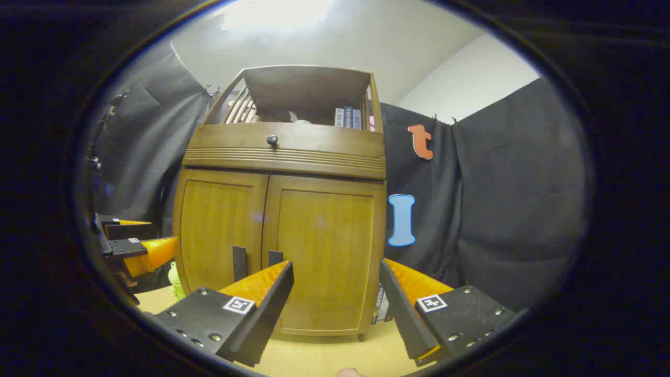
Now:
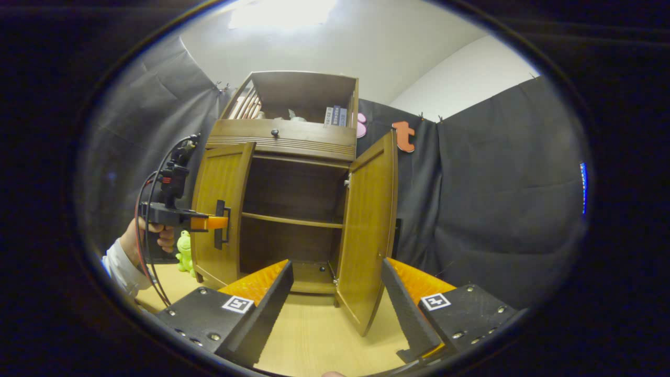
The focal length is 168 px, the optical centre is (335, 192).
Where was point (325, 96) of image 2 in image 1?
[332, 96]
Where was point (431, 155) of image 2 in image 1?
[450, 161]
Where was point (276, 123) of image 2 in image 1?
[274, 128]
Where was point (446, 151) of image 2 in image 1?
[464, 156]
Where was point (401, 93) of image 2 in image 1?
[408, 94]
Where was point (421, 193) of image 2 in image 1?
[444, 205]
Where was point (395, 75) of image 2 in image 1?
[398, 75]
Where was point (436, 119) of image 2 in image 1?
[450, 121]
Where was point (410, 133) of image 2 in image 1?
[427, 137]
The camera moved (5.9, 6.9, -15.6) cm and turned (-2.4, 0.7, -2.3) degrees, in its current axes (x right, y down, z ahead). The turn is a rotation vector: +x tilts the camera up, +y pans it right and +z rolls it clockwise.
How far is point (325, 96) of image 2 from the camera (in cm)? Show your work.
Same point in image 1: (332, 96)
Lens distortion: too large to triangulate
Depth by eye ≈ 83.9 cm
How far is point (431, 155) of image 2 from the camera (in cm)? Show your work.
Same point in image 1: (450, 161)
Lens distortion: too large to triangulate
Depth by eye ≈ 107.9 cm
